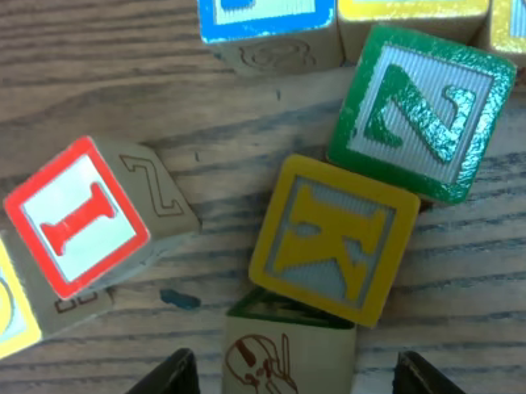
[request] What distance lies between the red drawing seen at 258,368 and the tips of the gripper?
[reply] 8 millimeters
